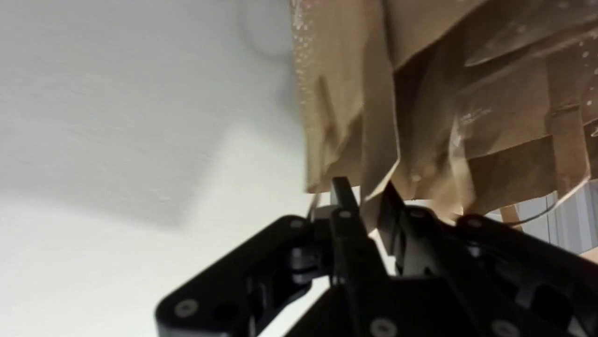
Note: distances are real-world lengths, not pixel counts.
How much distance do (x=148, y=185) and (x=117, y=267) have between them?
10.5 cm

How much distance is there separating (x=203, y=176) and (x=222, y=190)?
34 mm

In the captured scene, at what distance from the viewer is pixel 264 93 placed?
0.580 metres

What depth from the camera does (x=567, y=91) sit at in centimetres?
24.4

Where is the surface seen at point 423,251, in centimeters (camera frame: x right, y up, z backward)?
(3.8, -2.6, -10.8)

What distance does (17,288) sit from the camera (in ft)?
1.154

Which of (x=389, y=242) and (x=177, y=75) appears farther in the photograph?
(x=177, y=75)

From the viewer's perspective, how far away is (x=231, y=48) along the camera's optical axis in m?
0.566

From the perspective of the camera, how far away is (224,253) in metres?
0.482

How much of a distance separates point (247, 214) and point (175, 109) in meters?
0.184

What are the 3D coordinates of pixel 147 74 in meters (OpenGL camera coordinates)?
(-0.213, 0.131, -0.476)

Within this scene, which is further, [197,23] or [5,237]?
[197,23]

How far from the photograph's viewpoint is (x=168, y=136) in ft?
1.549

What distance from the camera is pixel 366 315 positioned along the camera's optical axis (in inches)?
2.84

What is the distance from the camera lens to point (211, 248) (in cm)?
47.4

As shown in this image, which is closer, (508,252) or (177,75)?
(508,252)

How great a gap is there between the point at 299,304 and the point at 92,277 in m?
0.303

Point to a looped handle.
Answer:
(379, 121)
